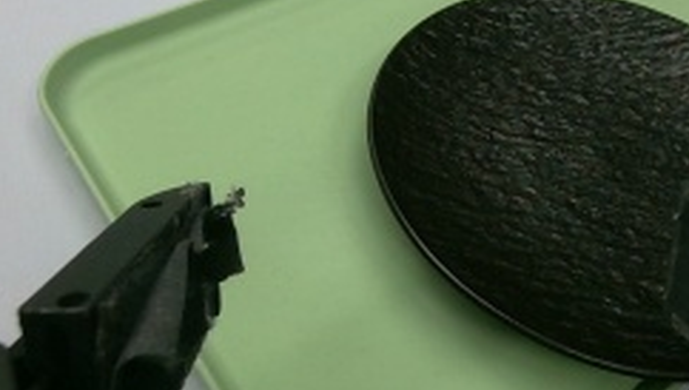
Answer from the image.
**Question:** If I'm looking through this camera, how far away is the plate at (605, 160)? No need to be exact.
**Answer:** Close to 11 inches.

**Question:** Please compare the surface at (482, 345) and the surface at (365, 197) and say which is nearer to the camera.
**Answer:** Looks like the surface at (482, 345).

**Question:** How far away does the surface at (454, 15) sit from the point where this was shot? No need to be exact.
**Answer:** Looks like 12 inches.

